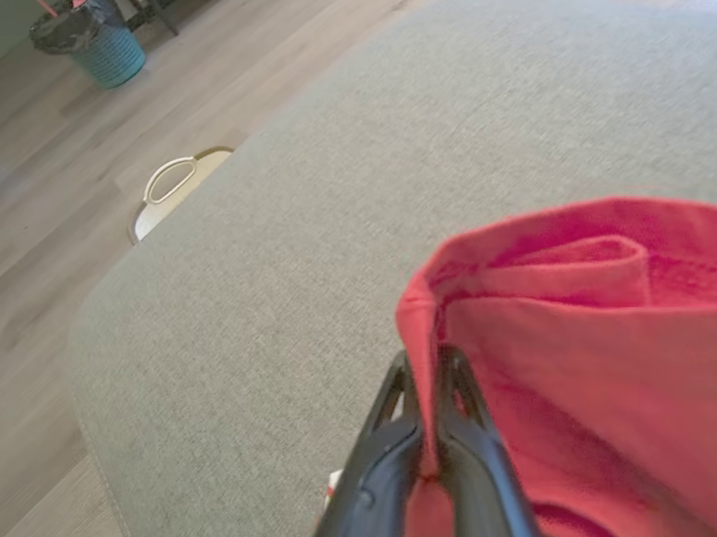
Relative to the camera, the spot at (73, 262) sits at a depth of 1297mm.
Of the two, the spot at (143, 286) and the spot at (210, 6), the one nearest the camera is the spot at (143, 286).
The distance between the lens and the spot at (361, 184) is 302mm.
The depth of the spot at (497, 20) is 358mm.
